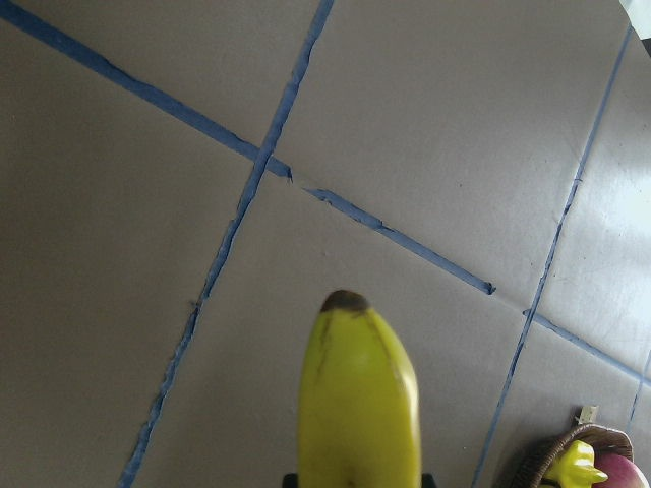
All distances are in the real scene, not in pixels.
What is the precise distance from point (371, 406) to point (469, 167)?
359mm

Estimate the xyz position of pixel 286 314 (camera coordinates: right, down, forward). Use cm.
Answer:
(-3.0, 5.1, 35.8)

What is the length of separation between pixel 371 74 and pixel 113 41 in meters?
0.191

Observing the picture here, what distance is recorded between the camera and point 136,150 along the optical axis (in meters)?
0.281

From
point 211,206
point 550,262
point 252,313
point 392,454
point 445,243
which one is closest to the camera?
point 392,454

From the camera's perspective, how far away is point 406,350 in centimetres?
44.1

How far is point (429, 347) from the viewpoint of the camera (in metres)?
0.461

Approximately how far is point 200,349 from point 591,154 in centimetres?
53.0

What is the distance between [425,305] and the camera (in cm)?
44.9

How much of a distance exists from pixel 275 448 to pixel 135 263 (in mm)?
185

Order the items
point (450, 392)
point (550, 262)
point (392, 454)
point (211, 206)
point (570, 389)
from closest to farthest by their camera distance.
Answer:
point (392, 454), point (211, 206), point (450, 392), point (550, 262), point (570, 389)

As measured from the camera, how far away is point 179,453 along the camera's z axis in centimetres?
32.3

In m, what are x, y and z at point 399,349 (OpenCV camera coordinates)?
(0.025, 0.035, 0.161)

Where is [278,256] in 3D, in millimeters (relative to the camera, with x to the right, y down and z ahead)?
(-35, 7, 347)

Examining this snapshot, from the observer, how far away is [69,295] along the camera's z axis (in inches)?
10.66

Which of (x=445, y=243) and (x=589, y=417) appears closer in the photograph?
(x=445, y=243)

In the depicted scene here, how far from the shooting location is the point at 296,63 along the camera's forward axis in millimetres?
334

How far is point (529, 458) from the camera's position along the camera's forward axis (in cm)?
59.3

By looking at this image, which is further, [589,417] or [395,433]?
[589,417]

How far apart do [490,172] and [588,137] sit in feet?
0.645

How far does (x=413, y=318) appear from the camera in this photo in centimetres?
44.1

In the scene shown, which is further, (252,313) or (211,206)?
(252,313)
